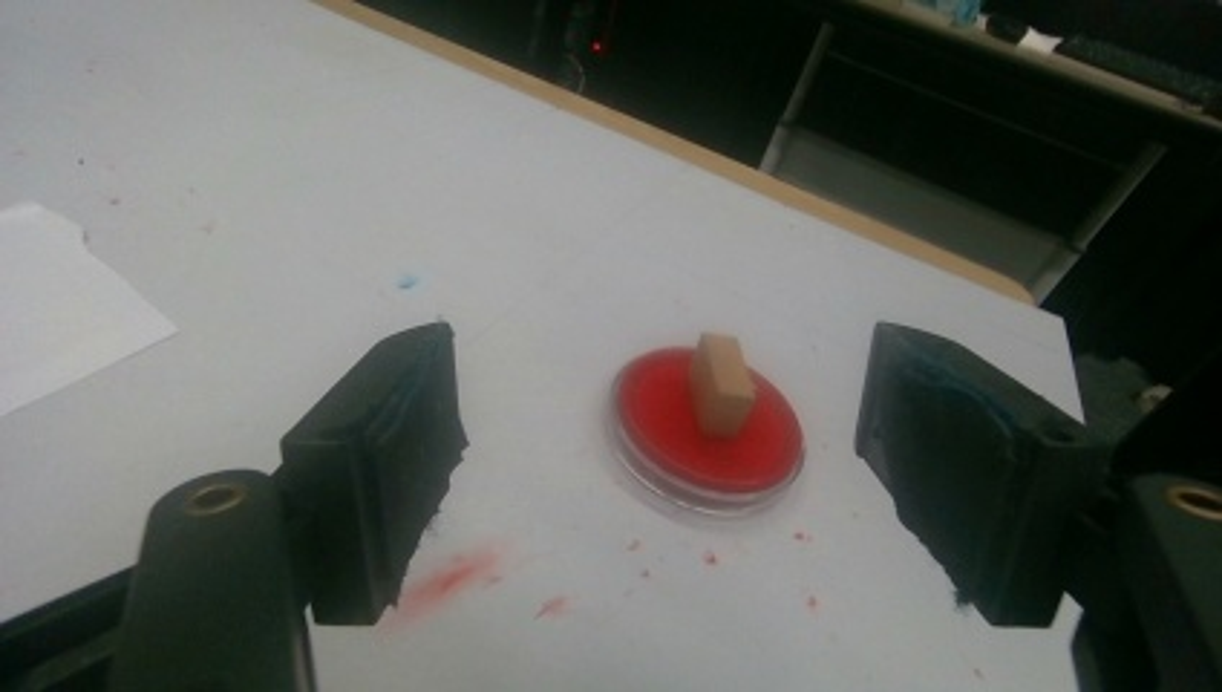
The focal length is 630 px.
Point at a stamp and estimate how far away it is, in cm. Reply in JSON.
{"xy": [719, 384], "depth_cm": 22.7}
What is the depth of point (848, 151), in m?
1.601
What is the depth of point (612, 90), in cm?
190.0
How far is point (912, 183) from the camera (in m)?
1.565
